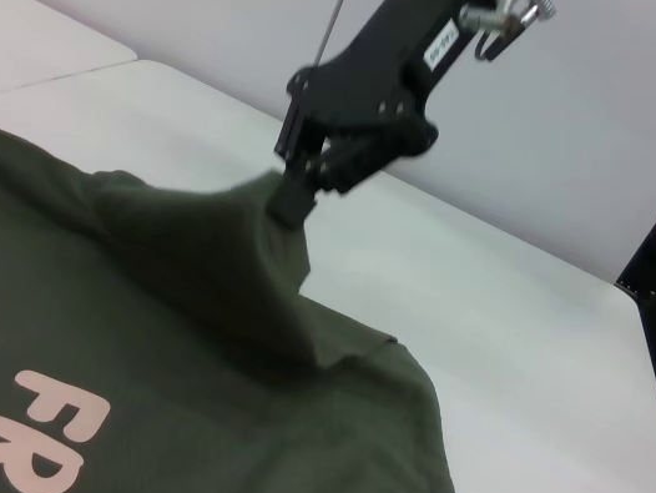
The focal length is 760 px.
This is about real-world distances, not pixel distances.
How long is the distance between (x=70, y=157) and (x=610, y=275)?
548 millimetres

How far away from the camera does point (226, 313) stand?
1.463 feet

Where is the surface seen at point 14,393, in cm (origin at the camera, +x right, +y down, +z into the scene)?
(-14.3, 6.7, 34.3)

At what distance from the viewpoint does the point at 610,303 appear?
0.742 metres

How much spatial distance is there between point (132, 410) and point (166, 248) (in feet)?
0.372

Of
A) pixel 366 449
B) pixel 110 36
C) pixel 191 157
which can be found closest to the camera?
pixel 366 449

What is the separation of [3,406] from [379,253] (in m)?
0.361

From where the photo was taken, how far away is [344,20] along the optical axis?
30.79 inches

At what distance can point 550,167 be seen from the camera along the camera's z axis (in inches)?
30.71

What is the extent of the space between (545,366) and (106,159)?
0.371 m

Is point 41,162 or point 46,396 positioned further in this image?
point 41,162

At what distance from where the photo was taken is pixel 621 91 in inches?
28.92

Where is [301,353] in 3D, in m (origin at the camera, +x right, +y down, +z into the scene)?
(-0.016, 0.063, 0.442)

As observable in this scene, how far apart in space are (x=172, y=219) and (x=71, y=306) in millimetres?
73

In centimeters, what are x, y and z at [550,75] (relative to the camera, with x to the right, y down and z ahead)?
(21.4, -16.5, 74.7)

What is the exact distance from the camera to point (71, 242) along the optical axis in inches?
18.34

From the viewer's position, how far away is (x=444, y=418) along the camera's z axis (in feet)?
1.526

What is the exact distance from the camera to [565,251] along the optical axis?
80.7 cm

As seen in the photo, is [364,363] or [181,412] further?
[364,363]

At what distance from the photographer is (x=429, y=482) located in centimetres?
40.4

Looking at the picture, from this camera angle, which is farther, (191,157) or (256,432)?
(191,157)

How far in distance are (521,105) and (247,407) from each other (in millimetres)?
489

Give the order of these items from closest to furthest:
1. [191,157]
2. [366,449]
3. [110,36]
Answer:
[366,449] < [191,157] < [110,36]
